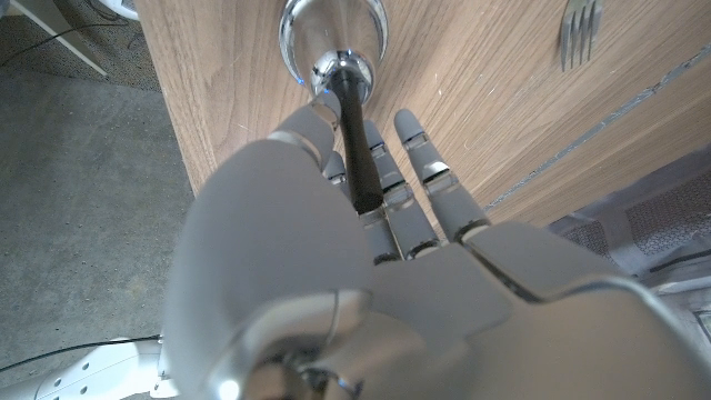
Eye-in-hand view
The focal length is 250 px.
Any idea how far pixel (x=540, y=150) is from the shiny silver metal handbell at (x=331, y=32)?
0.326m.
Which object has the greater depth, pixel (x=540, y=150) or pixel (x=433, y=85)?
Pixel (x=540, y=150).
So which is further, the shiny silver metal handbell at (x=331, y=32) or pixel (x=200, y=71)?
Pixel (x=200, y=71).
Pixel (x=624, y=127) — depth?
0.315m.
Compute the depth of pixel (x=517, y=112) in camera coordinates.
0.266m.
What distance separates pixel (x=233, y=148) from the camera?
0.245m.
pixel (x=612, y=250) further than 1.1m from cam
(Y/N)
N.
